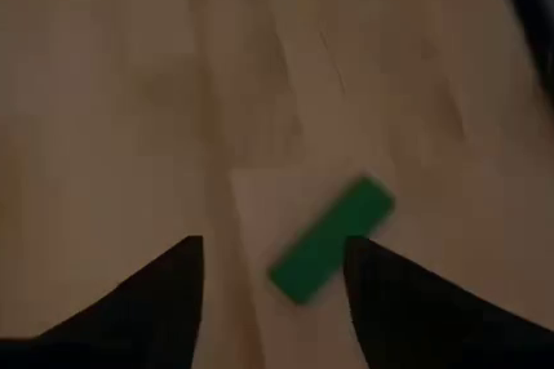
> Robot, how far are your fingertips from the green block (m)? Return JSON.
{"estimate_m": 0.112}
